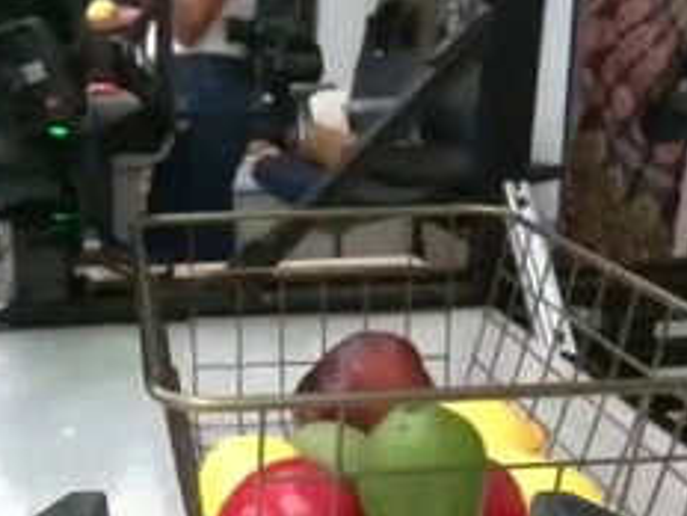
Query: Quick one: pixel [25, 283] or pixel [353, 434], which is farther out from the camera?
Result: pixel [25, 283]
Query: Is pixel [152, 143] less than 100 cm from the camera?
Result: yep
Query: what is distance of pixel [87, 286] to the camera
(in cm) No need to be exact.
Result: 74
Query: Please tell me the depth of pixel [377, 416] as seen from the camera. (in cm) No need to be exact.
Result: 37
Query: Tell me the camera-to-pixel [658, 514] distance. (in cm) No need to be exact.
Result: 48
